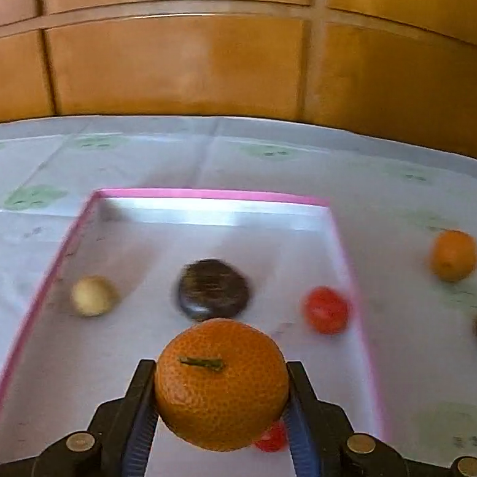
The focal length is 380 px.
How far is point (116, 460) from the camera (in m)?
0.071
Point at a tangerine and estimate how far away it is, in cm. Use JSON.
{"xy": [222, 383], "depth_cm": 9.4}
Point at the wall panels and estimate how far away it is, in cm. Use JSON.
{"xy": [173, 70], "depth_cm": 46.8}
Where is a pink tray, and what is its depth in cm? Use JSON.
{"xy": [351, 285], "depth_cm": 22.3}
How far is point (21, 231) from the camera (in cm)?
30.6
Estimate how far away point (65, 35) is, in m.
0.438
